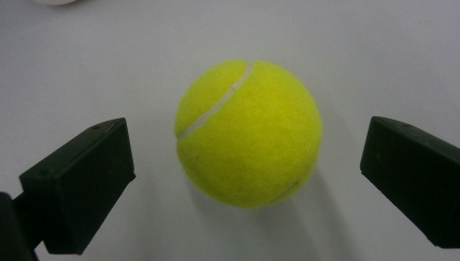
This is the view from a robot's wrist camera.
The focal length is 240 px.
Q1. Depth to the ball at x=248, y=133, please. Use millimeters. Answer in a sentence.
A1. The estimated depth of the ball at x=248, y=133 from the camera is 80 mm.

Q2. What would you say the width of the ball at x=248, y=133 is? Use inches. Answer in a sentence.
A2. The estimated width of the ball at x=248, y=133 is 2.3 in.

